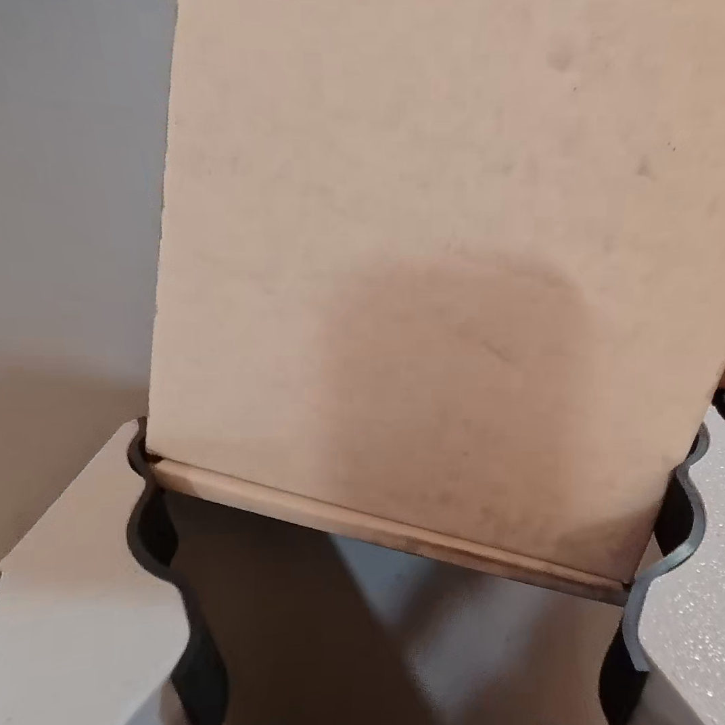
Depth-wise, of the spot at (472, 76) and the spot at (155, 126), the nearer is the spot at (472, 76).
Between the spot at (592, 264) and the spot at (33, 26), the more distant from the lens is the spot at (33, 26).
Measured in 3D, the distance from the spot at (281, 136) to the spot at (33, 26) is 0.136m.
The straight-line distance between the spot at (549, 360) and the spot at (592, 264) is 0.017m.
